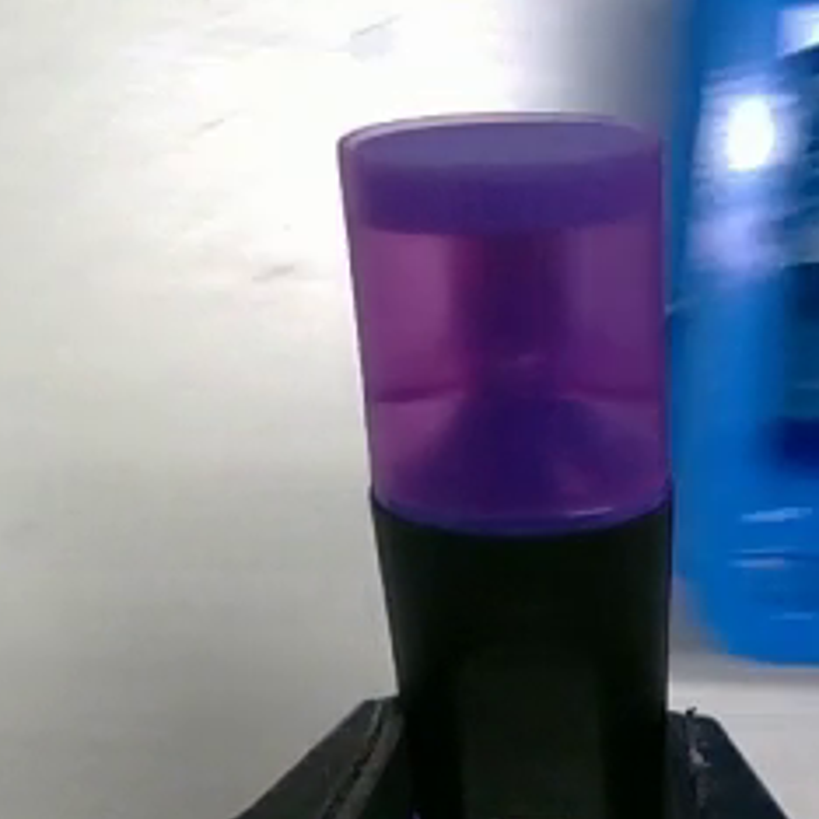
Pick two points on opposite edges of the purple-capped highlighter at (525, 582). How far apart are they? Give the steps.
Actual span ≈ 2.5 cm
Edge pixels: (387, 587), (667, 577)
Span in the image = √((667 − 387)² + (587 − 577)²) = 280 px
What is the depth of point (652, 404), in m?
0.117
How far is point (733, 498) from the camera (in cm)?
23.2
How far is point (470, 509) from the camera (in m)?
0.114
